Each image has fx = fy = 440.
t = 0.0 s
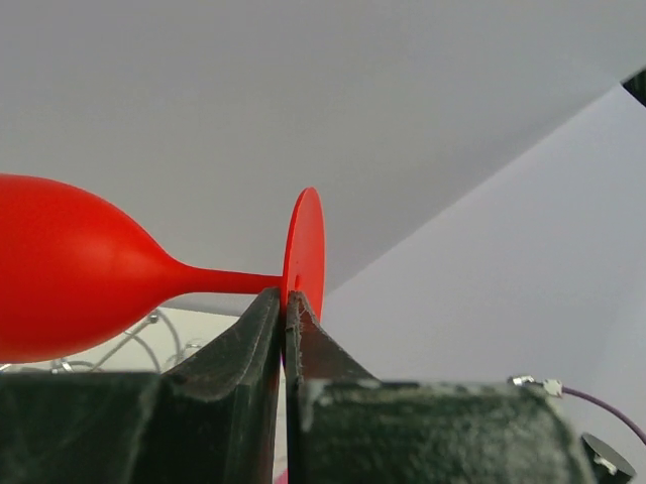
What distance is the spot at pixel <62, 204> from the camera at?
0.159m
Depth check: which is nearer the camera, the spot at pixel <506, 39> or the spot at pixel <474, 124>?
The spot at pixel <506, 39>
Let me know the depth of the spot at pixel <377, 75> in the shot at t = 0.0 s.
0.619m
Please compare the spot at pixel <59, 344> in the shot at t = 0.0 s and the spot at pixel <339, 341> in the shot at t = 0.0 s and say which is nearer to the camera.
The spot at pixel <59, 344> in the shot at t = 0.0 s
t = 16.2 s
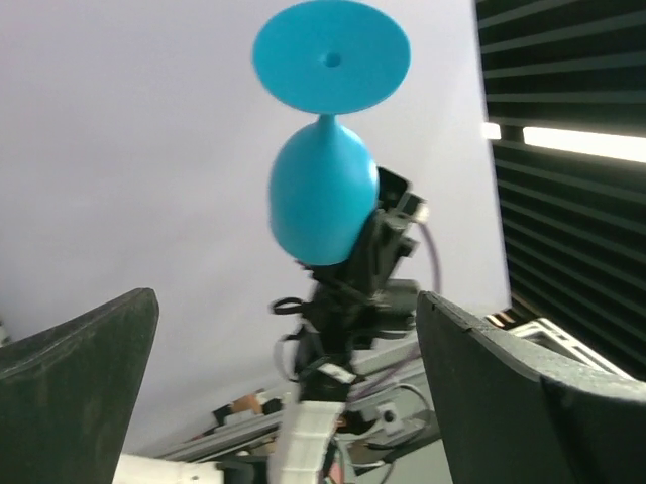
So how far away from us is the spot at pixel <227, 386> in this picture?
0.857m
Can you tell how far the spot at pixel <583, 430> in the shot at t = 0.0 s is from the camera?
0.816m
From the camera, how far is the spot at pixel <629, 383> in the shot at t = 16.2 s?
0.076m
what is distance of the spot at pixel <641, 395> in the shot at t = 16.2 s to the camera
0.063m
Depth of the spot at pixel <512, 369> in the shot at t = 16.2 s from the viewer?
0.083m
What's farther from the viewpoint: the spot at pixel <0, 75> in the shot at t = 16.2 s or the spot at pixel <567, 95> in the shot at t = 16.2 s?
The spot at pixel <567, 95> in the shot at t = 16.2 s
